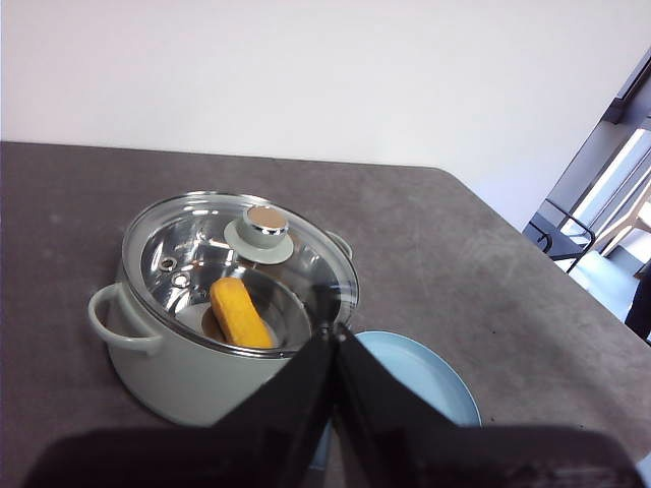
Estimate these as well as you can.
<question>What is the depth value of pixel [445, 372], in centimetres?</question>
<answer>62.2</answer>
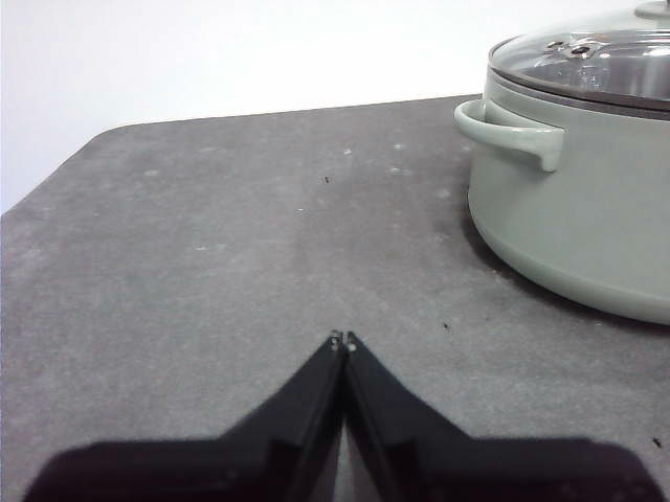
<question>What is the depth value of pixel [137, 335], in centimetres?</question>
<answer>32.2</answer>
